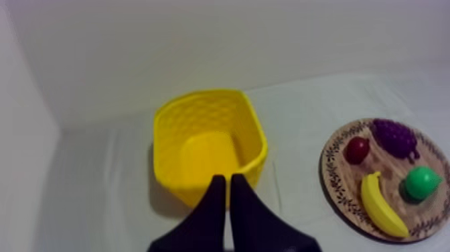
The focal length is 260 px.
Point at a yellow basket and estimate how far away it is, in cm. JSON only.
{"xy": [209, 143], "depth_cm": 59.4}
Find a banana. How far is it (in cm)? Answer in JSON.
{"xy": [386, 220], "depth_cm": 35.2}
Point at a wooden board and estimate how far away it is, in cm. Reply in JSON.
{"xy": [424, 215], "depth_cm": 36.8}
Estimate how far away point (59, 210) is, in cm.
49.0
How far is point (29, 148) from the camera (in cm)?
51.4
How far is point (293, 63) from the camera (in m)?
0.70
